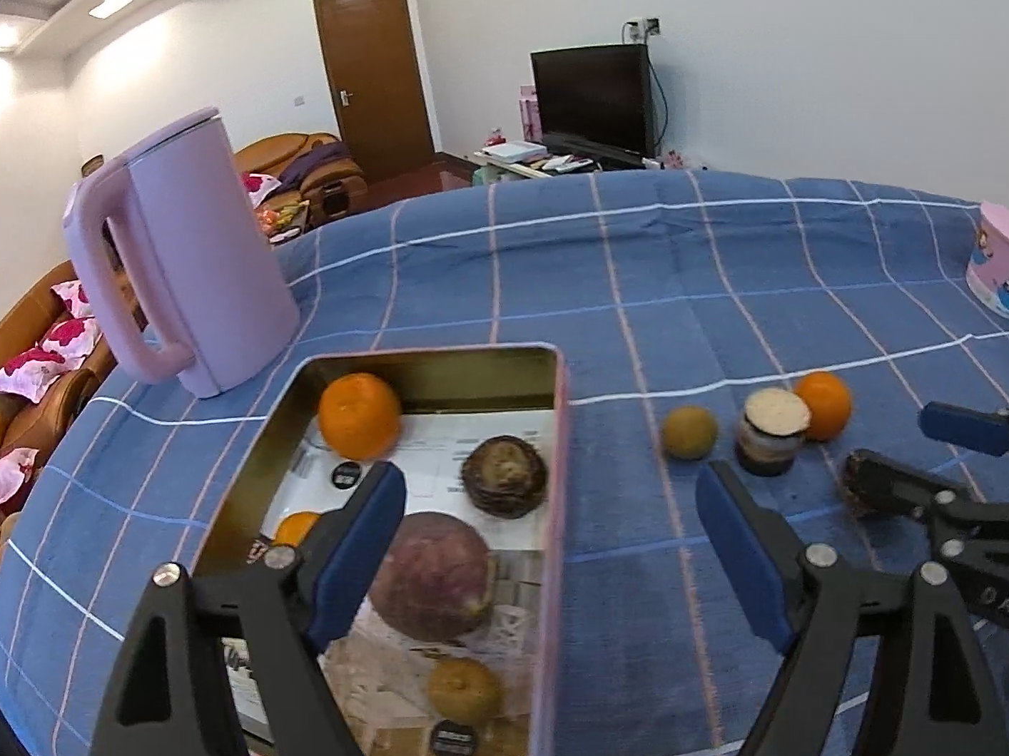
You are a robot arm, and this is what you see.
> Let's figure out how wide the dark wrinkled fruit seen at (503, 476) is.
About 1.5 inches.
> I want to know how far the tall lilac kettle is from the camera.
About 9.0 inches.
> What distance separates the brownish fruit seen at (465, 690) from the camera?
About 4.3 inches.
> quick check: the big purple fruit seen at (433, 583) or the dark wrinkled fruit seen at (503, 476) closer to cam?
The big purple fruit.
